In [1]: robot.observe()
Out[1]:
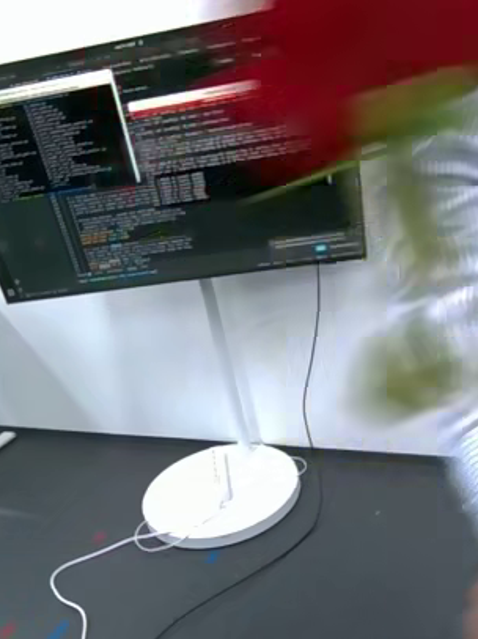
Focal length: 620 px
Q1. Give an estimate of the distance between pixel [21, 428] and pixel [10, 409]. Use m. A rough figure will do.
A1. 0.1 m

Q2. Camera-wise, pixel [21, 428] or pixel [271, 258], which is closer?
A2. Pixel [271, 258]

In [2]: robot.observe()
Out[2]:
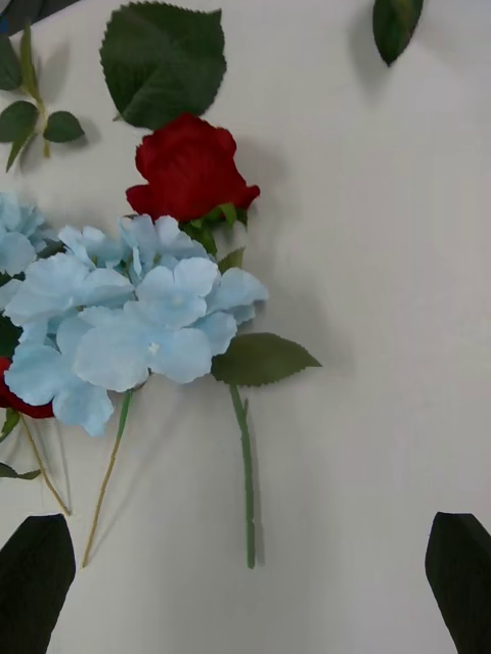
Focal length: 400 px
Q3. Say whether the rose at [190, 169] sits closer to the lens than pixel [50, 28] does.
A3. Yes

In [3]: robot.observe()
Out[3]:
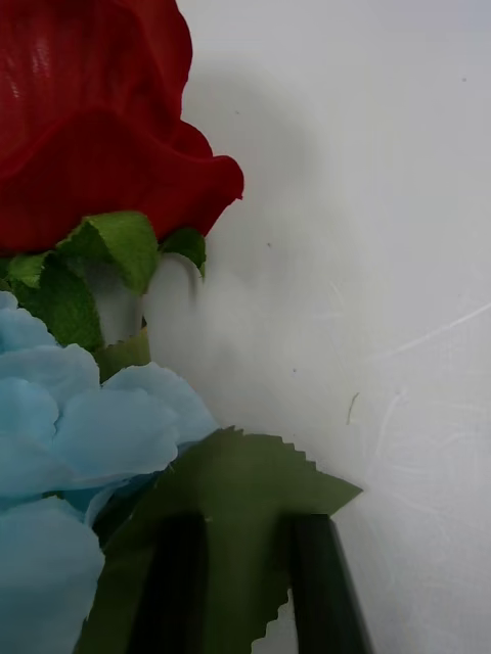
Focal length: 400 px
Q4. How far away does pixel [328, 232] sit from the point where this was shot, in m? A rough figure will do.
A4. 0.1 m

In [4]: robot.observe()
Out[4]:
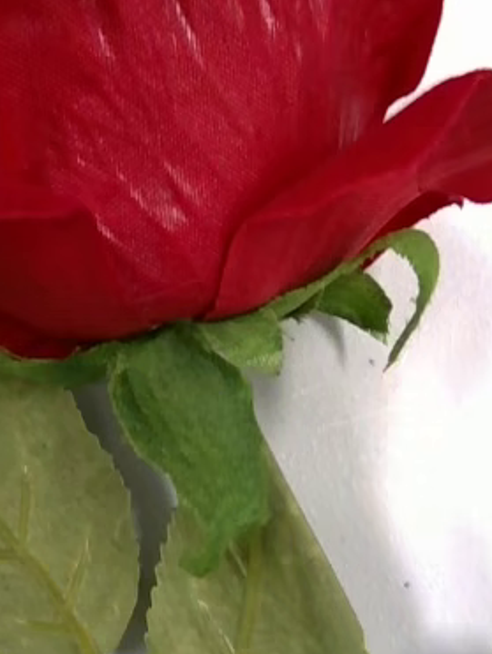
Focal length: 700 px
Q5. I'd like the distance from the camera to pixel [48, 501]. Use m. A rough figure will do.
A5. 0.1 m

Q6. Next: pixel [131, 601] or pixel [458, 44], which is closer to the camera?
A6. Pixel [131, 601]

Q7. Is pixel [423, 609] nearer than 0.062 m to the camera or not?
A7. No

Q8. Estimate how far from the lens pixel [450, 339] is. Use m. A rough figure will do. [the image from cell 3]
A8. 0.1 m

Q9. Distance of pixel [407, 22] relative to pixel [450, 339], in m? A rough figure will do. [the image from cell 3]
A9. 0.1 m

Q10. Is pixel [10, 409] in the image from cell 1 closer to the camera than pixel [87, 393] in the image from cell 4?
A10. No

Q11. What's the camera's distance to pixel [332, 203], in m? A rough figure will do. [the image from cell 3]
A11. 0.1 m

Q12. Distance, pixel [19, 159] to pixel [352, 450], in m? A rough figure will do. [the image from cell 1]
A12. 1.4 m

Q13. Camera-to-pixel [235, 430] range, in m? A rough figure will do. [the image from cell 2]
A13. 0.3 m

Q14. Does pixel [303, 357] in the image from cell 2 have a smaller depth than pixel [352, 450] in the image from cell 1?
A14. Yes

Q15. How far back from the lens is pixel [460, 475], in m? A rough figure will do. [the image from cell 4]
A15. 0.1 m

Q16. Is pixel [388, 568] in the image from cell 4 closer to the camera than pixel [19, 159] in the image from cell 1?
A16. Yes

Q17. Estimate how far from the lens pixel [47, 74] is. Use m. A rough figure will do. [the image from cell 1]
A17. 1.6 m

